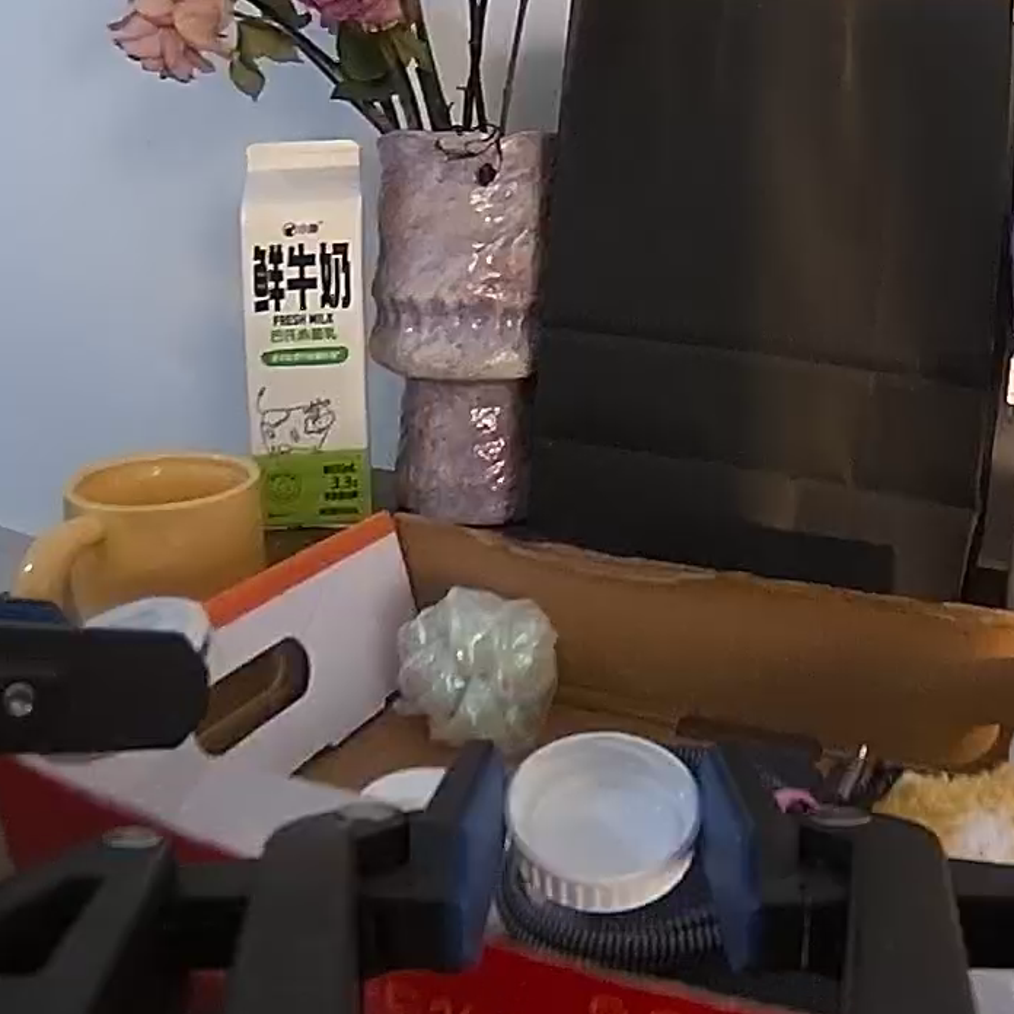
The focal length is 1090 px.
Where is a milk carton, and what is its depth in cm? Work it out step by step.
Location: (303, 200)
Edge pixels: (244, 336), (362, 332)
Size in the image = sqrt((362 - 244)^2 + (336 - 332)^2) = 118 px
Real size ≈ 7.1 cm
Depth = focal length * real size / size in the image = 1090 * 7.1 / 118 = 65.6 cm
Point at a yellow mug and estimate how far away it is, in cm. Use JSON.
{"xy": [149, 522], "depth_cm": 43.7}
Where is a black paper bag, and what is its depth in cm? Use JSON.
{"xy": [781, 181], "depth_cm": 54.1}
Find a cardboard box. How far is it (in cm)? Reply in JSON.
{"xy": [659, 647], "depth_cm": 42.3}
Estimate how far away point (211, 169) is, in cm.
82.8
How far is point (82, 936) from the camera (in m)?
0.070
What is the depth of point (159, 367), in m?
0.902
